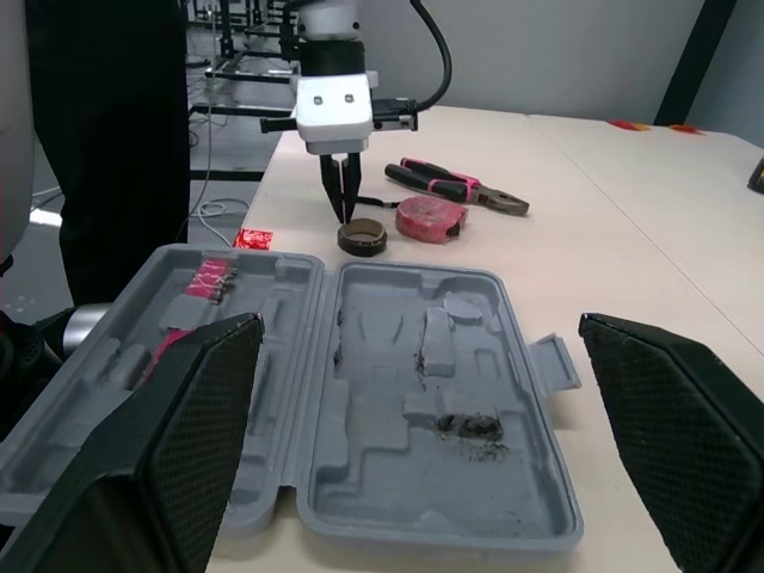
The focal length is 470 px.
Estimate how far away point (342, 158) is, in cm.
43.3
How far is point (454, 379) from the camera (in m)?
0.26
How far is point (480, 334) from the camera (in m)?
0.29
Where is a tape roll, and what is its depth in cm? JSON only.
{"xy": [362, 238], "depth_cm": 38.0}
